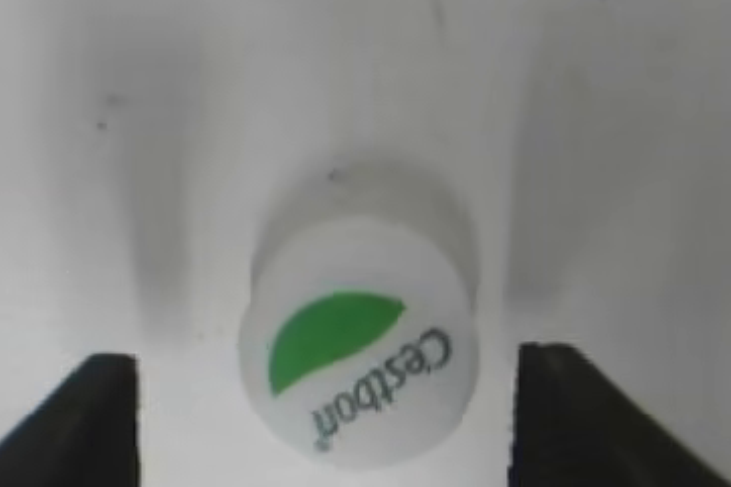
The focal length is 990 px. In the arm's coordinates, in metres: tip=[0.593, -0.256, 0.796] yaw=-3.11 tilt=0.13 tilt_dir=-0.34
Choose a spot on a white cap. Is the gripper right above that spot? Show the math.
White cap: at (358, 342)
Where the gripper would land: (329, 414)
Gap right in the image ~ 0.003 m
Gap up in the image ~ 0.011 m
Image right, in the arm's axes = (cos(yaw), sin(yaw)) = (cos(-3.11), sin(-3.11)) = (-1.000, -0.032)
Image up, in the arm's axes = (-sin(yaw), cos(yaw)) = (0.032, -1.000)
Move = gap right * image right + gap up * image up = 0.003 * (-1.000, -0.032) + 0.011 * (0.032, -1.000) = (-0.003, -0.011) m
Target = tip + move = (0.593, -0.256) + (-0.003, -0.011) = (0.590, -0.267) m
Length of the move = sqrt((-0.003)**2 + (-0.011)**2) = 0.011 m
Lined up (within 0.02 m)? 0.011 < 0.02, so yes
